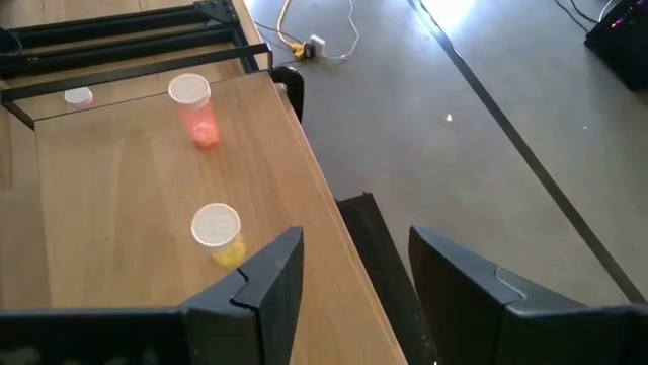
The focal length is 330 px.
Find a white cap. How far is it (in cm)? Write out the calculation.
Pixel: (217, 221)
Edge pixels: (205, 246), (226, 205)
Span in the image = sqrt((226 - 205)**2 + (246 - 205)**2) = 46 px
Actual span ~ 2.5 cm
Distance = focal length * actual span / span in the image = 330 * 2.5 / 46 = 17.9 cm
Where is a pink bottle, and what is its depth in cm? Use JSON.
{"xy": [189, 91], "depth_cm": 22.1}
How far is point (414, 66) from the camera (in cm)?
177.2
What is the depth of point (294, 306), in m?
0.086
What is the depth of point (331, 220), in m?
0.253
